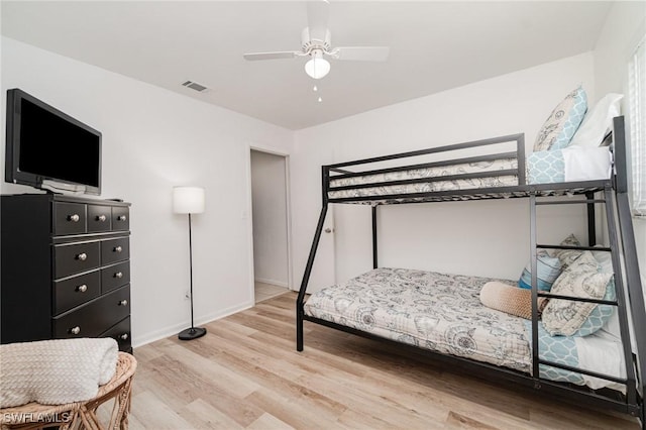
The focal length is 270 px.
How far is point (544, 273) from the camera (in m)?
1.769
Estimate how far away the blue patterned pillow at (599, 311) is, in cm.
142.8
